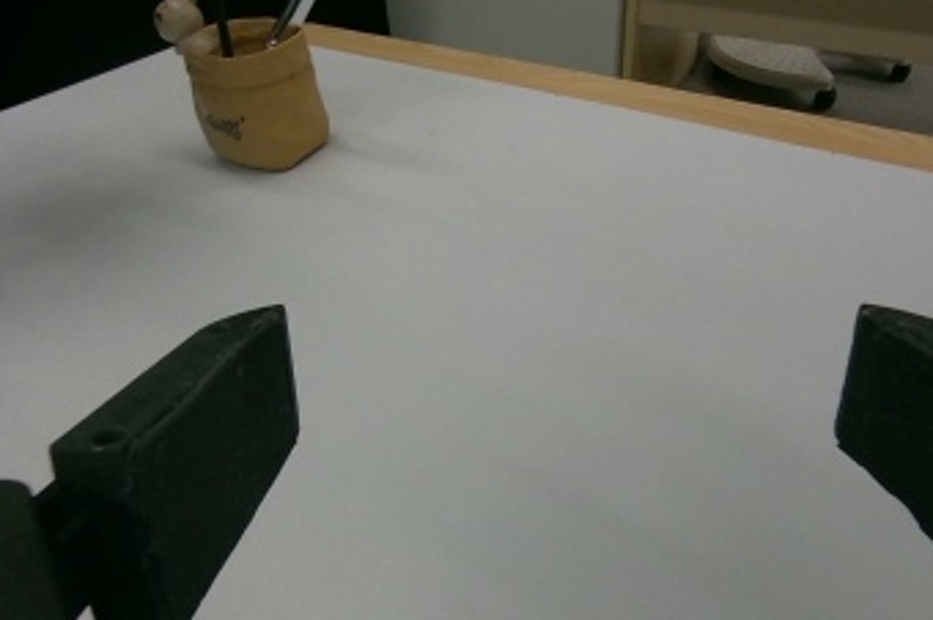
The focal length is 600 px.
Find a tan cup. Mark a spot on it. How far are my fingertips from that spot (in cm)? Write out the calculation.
Where the fingertips would meet: at (559, 325), depth: about 11.2 cm
Tan cup: at (259, 111), depth: about 36.6 cm
Forward = object depth - fingertip depth = 36.6 - 11.2 = 25.4 cm
Right of the fingertips: about -16.4 cm
Down from the fingertips: about -11.7 cm
Total distance = sqrt(forward^2 + right^2 + down^2) = sqrt(25.4^2 + (-16.4)^2 + (-11.7)^2) = 32.4 cm
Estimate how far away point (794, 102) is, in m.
1.757
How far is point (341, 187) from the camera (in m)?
0.375
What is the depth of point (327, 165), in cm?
39.8
